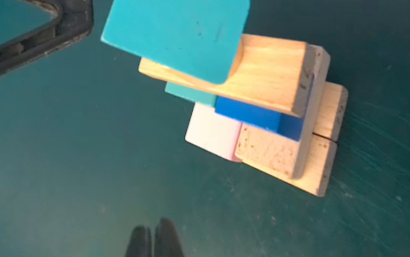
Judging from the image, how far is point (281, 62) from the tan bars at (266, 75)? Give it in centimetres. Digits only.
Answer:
0.7
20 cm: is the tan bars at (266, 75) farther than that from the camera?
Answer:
no
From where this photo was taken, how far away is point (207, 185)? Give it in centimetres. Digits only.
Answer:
23.0
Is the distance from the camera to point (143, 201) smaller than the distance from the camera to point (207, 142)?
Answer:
no
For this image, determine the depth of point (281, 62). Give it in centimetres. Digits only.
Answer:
13.9
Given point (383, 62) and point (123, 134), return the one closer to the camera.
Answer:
point (383, 62)
